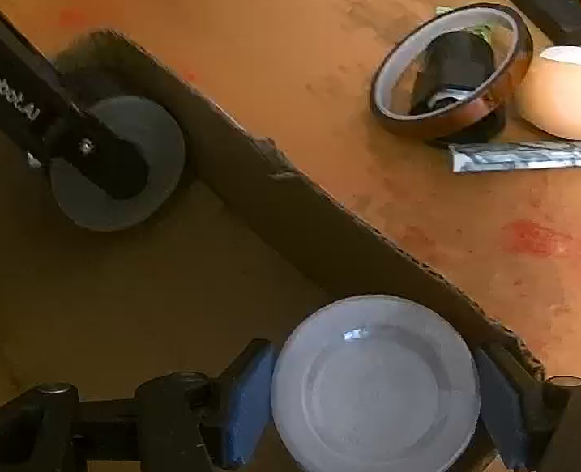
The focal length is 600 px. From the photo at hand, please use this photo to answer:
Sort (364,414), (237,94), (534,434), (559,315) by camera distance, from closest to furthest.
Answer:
1. (534,434)
2. (364,414)
3. (559,315)
4. (237,94)

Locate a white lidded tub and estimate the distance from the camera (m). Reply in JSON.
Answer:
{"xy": [377, 398], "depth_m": 0.123}

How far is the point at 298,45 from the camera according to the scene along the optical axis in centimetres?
34.1

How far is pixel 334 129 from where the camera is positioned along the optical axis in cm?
30.5

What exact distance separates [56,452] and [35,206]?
0.217 metres

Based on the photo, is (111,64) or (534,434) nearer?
(534,434)

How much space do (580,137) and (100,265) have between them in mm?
232

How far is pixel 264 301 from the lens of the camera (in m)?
0.249

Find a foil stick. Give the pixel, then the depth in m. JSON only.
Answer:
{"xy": [563, 155], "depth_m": 0.263}

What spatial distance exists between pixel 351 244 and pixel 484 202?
0.099 metres

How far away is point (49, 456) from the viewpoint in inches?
2.81

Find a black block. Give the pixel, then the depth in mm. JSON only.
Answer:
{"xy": [551, 6], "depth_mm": 324}

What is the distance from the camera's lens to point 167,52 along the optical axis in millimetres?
347

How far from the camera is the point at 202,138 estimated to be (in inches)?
9.75

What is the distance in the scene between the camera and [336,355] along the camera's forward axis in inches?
5.06

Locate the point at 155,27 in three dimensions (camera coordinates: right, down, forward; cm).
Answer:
(-8.9, -13.1, 36.3)

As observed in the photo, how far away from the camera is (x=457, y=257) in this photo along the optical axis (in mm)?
256

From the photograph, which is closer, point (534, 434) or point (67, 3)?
point (534, 434)

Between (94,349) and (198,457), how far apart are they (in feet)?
0.620

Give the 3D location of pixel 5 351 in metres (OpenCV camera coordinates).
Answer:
(-0.132, 0.054, 0.251)
